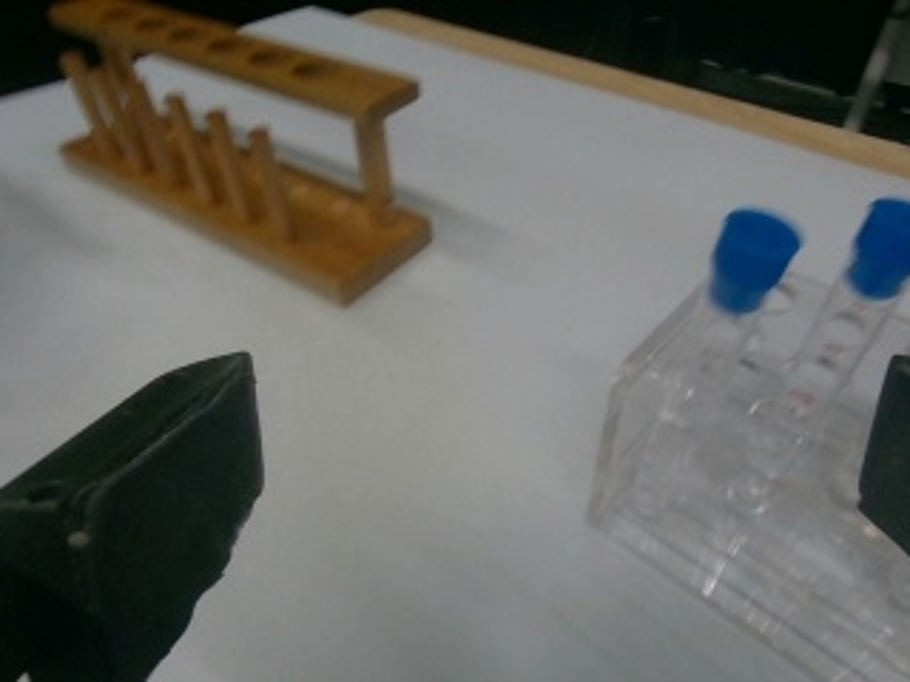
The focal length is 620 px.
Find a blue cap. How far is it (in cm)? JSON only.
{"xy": [760, 240], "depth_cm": 12.7}
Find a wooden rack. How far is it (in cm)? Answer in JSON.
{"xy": [328, 231], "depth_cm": 31.0}
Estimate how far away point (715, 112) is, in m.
0.494
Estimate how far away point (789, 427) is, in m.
0.152
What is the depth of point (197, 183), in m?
0.316
